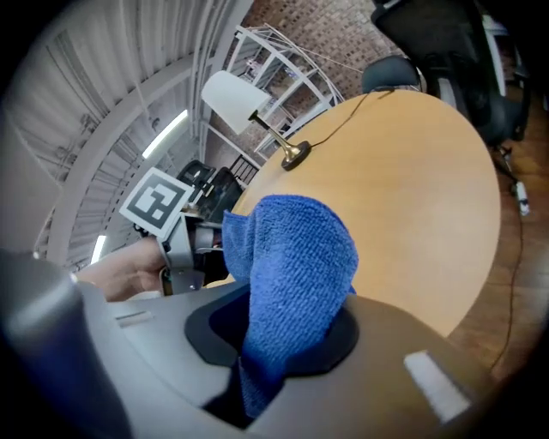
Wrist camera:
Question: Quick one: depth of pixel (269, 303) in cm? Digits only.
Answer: 6.2

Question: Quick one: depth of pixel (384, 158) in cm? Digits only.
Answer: 16.5

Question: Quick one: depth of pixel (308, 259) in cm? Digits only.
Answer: 6.6

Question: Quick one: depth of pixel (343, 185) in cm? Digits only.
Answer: 21.1

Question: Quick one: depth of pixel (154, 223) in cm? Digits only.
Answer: 10.1

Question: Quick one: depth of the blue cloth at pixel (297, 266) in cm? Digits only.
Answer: 6.5

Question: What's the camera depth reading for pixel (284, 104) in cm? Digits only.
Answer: 195.9

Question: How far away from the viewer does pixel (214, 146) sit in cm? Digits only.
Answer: 366.5

